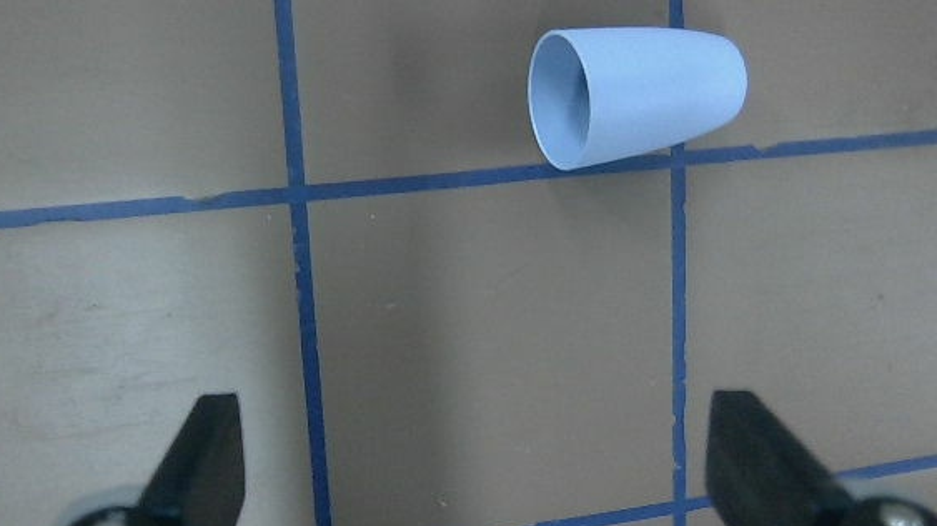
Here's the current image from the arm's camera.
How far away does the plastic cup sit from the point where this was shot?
40.6 cm

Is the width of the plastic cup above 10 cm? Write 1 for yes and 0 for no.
0

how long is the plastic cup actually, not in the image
12.0 cm

